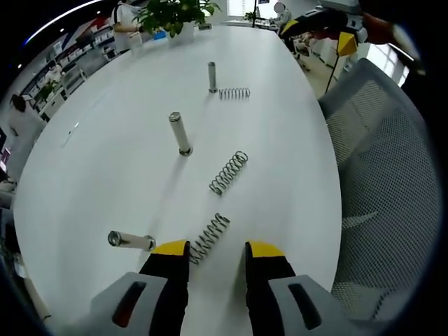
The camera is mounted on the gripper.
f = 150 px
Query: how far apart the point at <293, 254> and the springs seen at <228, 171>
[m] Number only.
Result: 0.113
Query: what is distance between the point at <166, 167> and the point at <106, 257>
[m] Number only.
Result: 0.140
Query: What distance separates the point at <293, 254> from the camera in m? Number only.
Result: 0.120
